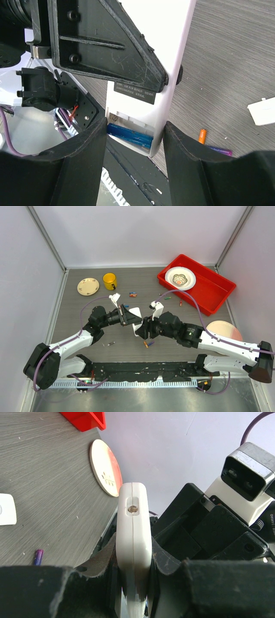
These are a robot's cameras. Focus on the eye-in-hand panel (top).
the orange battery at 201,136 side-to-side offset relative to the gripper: Right 11.2 cm
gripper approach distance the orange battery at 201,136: 6.0 cm
